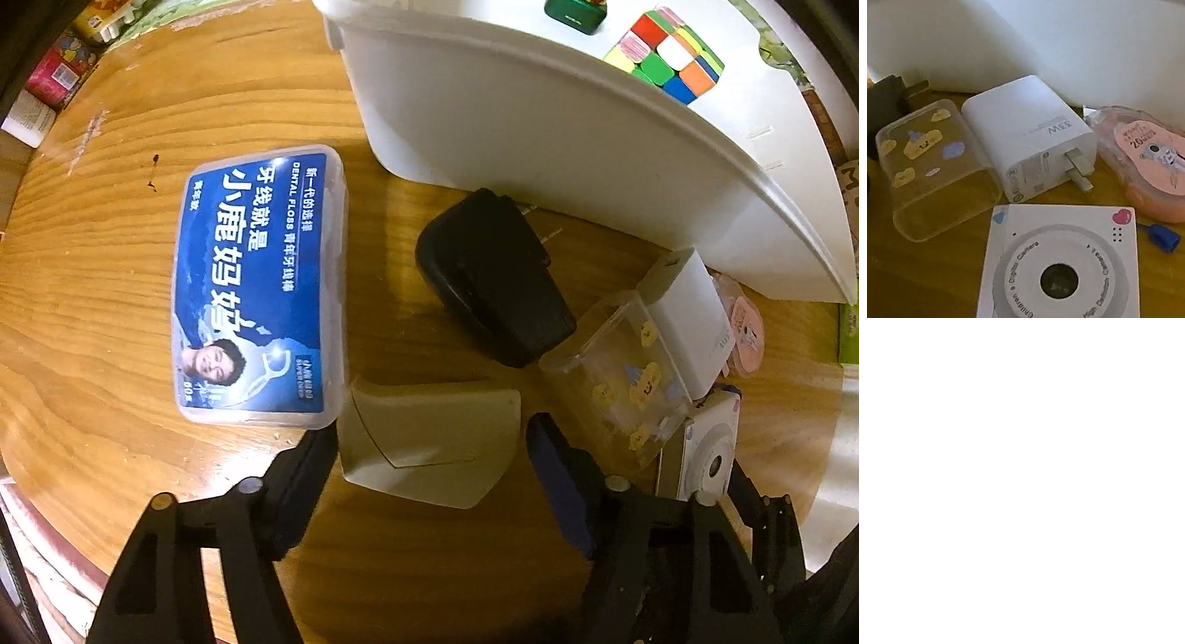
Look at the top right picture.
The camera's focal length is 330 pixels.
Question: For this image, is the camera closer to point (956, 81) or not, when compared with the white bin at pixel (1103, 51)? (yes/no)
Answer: no

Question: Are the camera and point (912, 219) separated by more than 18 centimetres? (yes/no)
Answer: no

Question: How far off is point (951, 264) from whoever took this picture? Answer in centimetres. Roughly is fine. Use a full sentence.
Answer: Looking through the camera, point (951, 264) is about 14 centimetres away.

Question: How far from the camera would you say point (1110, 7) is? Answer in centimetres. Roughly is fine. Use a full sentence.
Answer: The distance from the camera to point (1110, 7) is 13 centimetres.

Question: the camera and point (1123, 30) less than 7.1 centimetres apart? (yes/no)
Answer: no

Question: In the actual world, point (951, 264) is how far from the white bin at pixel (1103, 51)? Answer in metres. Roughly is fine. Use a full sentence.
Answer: The real-world distance between point (951, 264) and the white bin at pixel (1103, 51) is approximately 0.12 metres.

